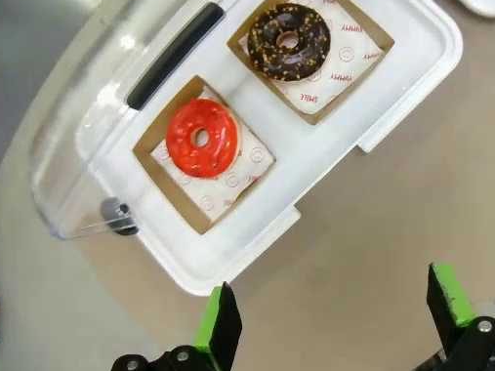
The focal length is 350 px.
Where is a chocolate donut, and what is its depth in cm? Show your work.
Pixel: (290, 20)
Endpoints: (247, 41), (330, 41)
Size in pixels = 330 - 247 = 83 px
Real size ≈ 9.1 cm
Distance from the camera = focal length · real size / size in pixels = 350 · 9.1 / 83 = 38.4 cm
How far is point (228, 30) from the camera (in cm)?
40.6
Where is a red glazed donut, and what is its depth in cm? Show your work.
Pixel: (205, 161)
Endpoints: (202, 99), (202, 178)
Size in pixels = 178 - 99 = 79 px
Real size ≈ 9.1 cm
Distance from the camera = focal length · real size / size in pixels = 350 · 9.1 / 79 = 40.3 cm
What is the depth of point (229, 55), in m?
0.408
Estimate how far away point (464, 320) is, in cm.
9.5
